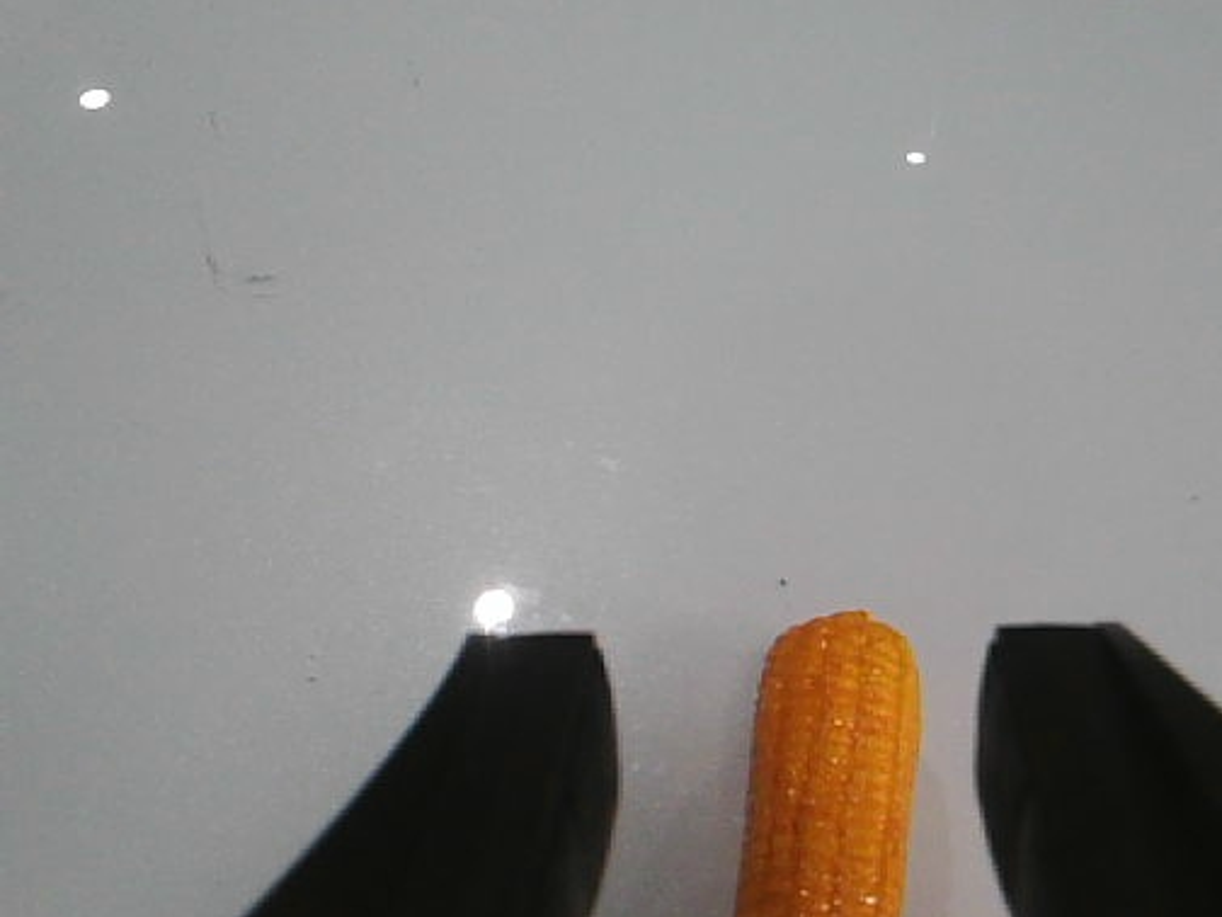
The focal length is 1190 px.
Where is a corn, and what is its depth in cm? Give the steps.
Position in the image: (837, 719)
Endpoints: (748, 803), (907, 817)
Apparent size = sqrt((907 - 748)**2 + (817 - 803)**2) = 160 px
Physical size ~ 3.9 cm
Depth = focal length * physical size / apparent size = 1190 * 3.9 / 160 = 29.0 cm
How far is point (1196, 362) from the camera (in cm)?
45.1
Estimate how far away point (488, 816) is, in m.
0.085
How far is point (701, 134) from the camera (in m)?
0.530
